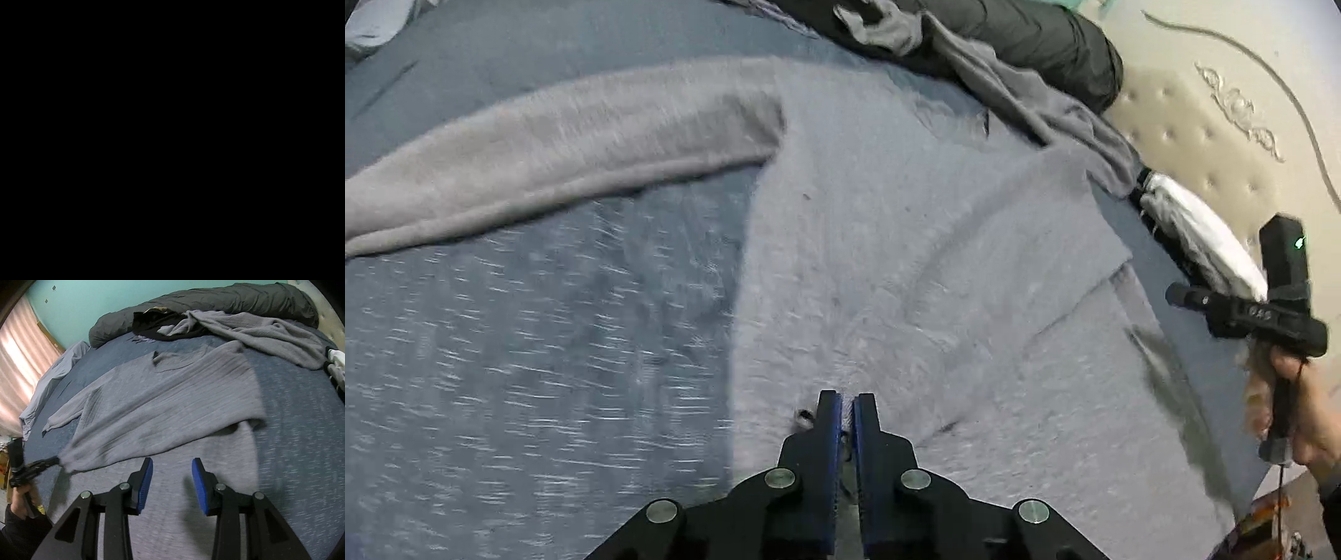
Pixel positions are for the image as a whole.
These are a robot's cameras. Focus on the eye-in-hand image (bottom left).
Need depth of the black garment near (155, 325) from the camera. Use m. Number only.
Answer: 0.546
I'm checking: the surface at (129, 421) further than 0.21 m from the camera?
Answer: Yes.
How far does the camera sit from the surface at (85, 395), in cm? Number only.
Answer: 36.7
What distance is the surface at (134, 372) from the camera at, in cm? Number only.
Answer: 36.3
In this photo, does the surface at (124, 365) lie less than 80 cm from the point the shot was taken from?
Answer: Yes.
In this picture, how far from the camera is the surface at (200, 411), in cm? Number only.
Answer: 22.4
